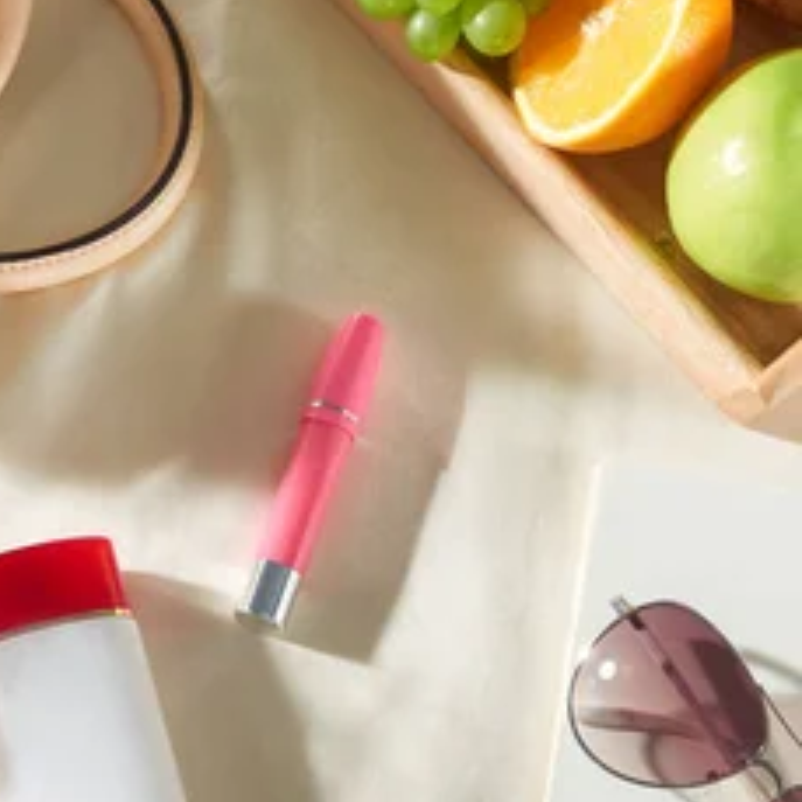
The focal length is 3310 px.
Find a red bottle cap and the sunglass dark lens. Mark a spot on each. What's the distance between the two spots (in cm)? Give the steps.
Red bottle cap: at (29, 590), depth ≈ 82.4 cm
Sunglass dark lens: at (667, 702), depth ≈ 84.2 cm
Gap in the image plane ≈ 16.4 cm
Depth gap = 84.2 - 82.4 = 1.8 cm
Straight-line distance = sqrt(gap in the image plane^2 + depth gap^2) = sqrt(16.4^2 + 1.8^2) = 16.5 cm
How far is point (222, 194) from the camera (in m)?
0.888
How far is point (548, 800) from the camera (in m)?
0.851
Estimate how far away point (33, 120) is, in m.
0.889
